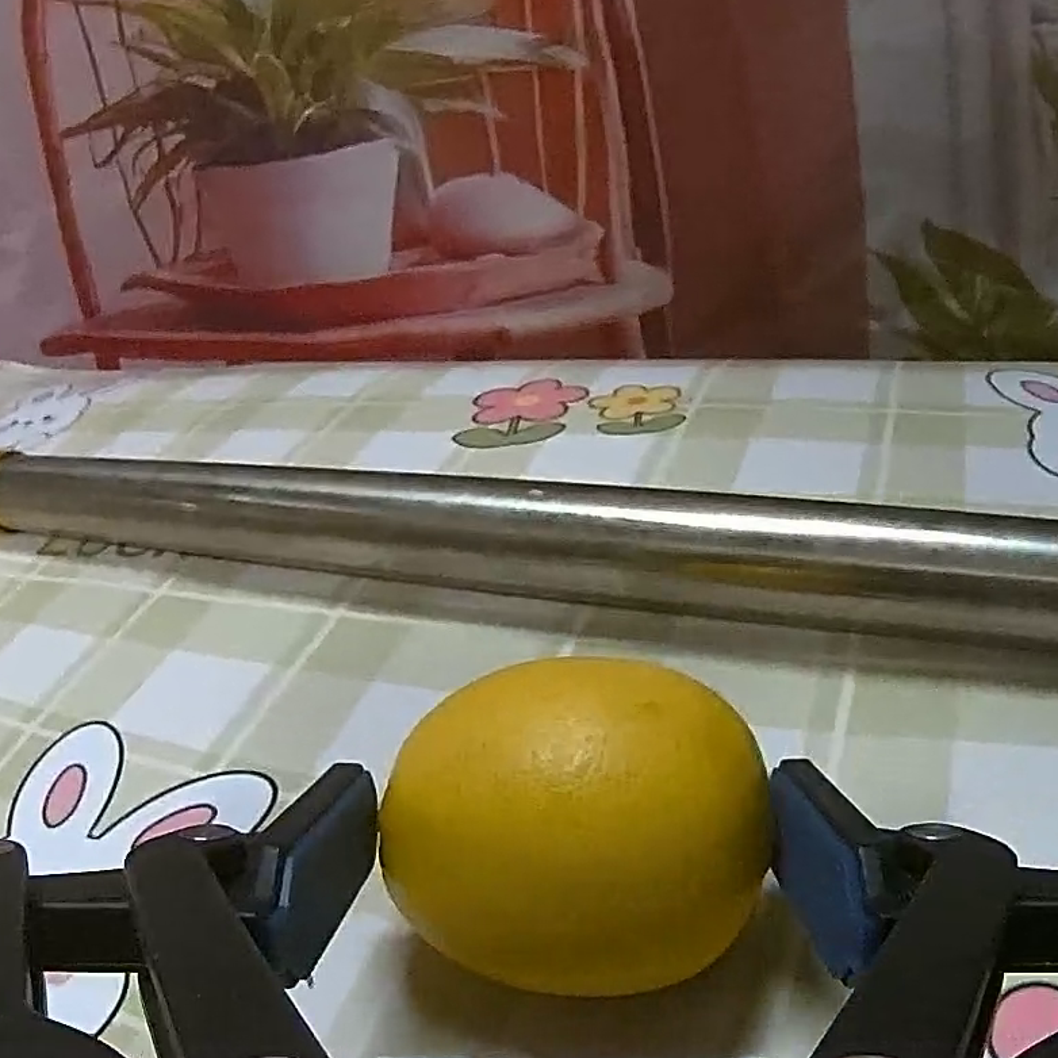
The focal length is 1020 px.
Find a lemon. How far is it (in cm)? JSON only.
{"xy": [575, 830], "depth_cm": 12.3}
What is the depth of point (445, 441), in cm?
34.0
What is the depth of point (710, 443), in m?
0.311
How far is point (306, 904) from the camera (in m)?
0.107
